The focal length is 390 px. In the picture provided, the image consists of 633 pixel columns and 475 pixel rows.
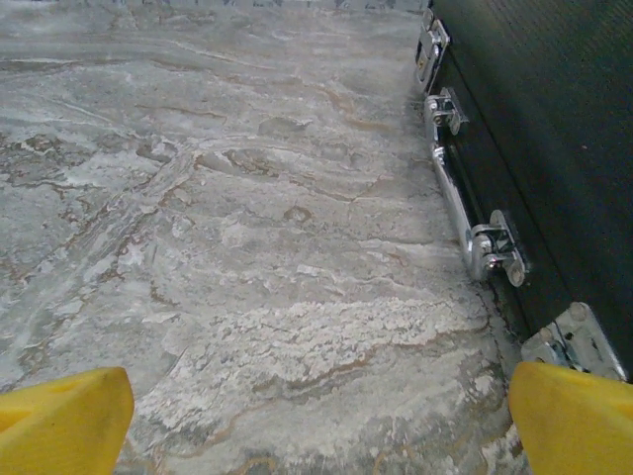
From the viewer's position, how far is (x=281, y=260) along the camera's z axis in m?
0.195

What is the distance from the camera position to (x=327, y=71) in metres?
0.300

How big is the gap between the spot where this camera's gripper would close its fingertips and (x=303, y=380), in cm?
7.0

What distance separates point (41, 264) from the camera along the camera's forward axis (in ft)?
0.626

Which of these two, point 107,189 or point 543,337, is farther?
point 107,189

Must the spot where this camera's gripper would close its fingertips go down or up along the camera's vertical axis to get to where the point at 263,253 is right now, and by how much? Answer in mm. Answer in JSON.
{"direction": "up", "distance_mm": 27}

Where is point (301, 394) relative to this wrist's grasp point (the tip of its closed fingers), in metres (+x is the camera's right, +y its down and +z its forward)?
(-0.008, 0.028, 0.062)

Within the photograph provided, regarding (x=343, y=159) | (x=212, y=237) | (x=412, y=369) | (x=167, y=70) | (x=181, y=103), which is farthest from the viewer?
(x=167, y=70)

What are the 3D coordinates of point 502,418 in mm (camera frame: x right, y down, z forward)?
(73, 71, 151)

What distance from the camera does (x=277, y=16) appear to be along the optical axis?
356 millimetres

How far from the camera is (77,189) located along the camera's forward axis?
222mm

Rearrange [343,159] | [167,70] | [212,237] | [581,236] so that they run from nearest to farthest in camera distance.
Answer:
[581,236] < [212,237] < [343,159] < [167,70]

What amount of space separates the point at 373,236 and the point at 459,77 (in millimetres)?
97

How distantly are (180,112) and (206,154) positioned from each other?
0.051 metres

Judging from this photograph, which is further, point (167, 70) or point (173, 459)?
point (167, 70)

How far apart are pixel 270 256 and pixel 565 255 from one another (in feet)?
0.415

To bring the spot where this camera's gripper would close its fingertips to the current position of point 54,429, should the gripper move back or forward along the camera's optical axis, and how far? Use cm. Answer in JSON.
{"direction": "back", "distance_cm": 2.4}

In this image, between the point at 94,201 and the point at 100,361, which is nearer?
the point at 100,361

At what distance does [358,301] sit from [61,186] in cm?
18.4

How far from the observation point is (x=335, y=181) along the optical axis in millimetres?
229

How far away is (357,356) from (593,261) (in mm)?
94

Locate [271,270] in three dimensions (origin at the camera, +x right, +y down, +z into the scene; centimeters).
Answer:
(-2.3, 1.6, 19.1)

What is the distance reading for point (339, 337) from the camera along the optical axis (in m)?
0.170

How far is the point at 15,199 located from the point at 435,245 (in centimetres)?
23.5

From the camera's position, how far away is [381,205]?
0.715 feet

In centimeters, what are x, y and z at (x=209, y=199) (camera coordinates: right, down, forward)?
(-6.2, -2.2, 21.9)

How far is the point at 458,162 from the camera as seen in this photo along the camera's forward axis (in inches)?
8.17
